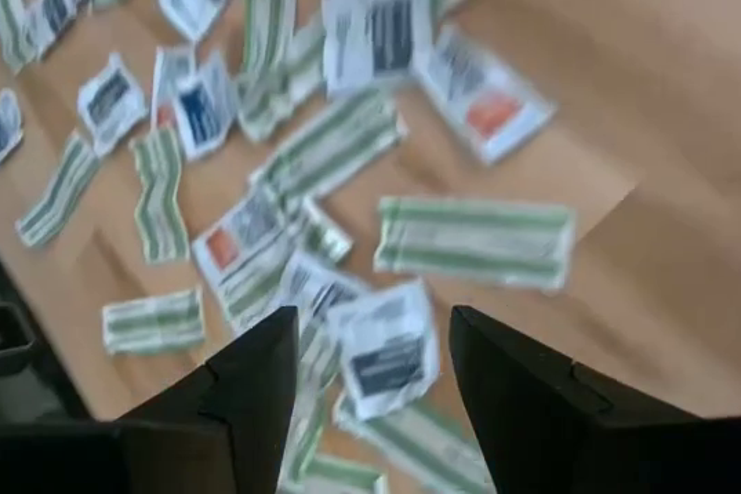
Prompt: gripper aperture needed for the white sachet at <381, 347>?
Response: Around 5.0 cm

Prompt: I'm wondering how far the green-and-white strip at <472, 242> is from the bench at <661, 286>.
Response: Around 7.2 cm

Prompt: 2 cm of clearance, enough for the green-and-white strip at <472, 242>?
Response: Nope

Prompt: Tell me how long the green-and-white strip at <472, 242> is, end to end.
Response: Around 8.3 cm

